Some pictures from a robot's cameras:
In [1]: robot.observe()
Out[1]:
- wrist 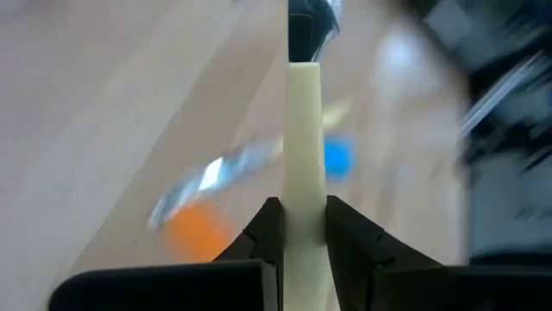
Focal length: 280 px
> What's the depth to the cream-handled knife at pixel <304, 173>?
9.6 centimeters
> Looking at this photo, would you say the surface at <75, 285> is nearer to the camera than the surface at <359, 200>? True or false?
true
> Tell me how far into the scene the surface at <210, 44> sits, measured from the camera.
23.4 centimeters
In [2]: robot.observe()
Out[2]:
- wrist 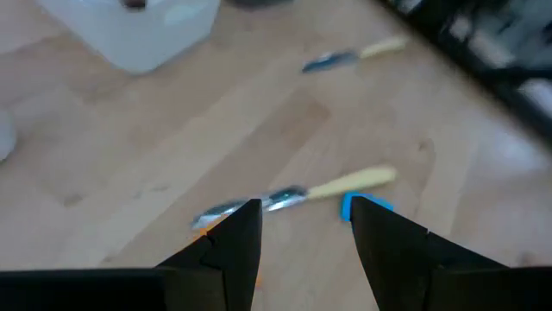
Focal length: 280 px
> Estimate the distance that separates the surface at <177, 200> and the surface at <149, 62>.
13.1 centimeters
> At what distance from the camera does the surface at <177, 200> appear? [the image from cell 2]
22.3 centimeters
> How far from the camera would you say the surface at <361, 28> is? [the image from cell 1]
37.8 centimeters
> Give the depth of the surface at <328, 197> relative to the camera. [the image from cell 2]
27.4 centimeters
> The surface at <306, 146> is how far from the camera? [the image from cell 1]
9.9 centimeters
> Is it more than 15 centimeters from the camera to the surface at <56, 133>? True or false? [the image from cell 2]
true
